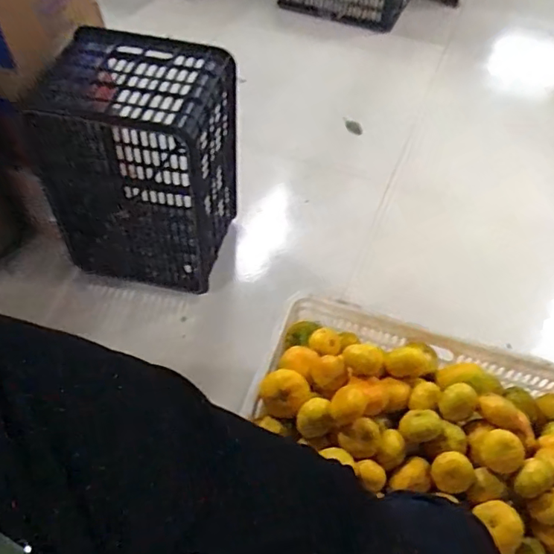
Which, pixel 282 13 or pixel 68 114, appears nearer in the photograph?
pixel 68 114

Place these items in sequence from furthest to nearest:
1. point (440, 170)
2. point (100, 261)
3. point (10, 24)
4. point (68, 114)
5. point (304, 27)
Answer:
1. point (304, 27)
2. point (440, 170)
3. point (100, 261)
4. point (10, 24)
5. point (68, 114)

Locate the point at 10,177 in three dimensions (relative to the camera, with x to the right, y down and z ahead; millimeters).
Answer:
(-512, -191, 1026)

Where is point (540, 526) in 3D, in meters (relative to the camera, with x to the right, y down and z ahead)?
(0.358, 0.338, 0.726)

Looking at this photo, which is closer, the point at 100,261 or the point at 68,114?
the point at 68,114

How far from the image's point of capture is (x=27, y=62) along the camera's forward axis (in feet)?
3.390

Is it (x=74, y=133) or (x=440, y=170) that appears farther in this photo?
(x=440, y=170)

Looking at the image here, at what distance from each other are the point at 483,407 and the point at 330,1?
62.13 inches

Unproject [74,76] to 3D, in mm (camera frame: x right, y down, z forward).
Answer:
(-365, -361, 962)

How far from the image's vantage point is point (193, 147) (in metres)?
0.887

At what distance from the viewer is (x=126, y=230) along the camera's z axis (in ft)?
3.542

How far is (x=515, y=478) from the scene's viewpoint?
2.368 ft

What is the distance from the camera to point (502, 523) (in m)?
0.681

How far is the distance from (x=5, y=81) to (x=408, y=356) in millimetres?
806

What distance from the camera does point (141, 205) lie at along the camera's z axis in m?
1.015

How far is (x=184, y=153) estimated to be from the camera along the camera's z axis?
88.8 centimetres

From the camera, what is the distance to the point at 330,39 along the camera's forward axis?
185.0 cm

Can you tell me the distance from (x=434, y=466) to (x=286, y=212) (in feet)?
2.572

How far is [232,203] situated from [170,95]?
410 millimetres

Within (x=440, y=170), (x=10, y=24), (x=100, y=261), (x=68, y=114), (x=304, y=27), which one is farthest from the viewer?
(x=304, y=27)

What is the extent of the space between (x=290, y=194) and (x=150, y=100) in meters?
0.554

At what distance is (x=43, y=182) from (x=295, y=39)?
1.080m

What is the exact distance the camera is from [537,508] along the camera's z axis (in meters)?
0.712
